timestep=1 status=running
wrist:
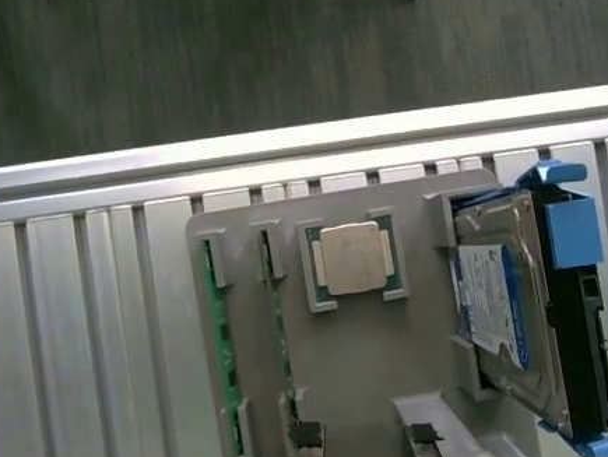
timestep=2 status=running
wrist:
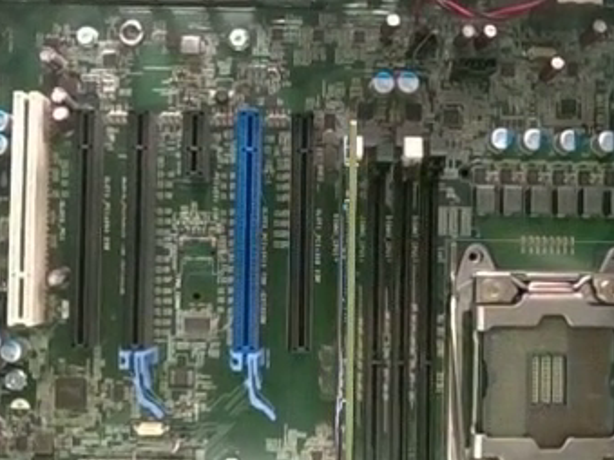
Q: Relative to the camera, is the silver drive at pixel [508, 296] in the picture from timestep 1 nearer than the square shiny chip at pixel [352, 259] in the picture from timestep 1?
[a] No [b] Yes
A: [b]
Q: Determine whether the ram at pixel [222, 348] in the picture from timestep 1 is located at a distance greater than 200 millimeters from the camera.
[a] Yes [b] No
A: [a]
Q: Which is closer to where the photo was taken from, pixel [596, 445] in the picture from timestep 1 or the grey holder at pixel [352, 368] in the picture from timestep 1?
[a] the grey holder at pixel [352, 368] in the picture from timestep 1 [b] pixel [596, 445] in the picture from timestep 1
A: [b]
